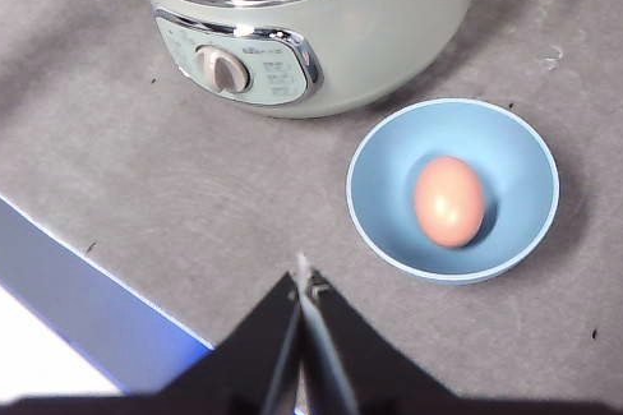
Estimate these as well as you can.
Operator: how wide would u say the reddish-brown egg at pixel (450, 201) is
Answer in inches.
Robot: My estimate is 1.6 inches.
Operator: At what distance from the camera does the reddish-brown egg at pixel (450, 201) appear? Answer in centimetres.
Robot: It's roughly 35.1 centimetres from the lens.
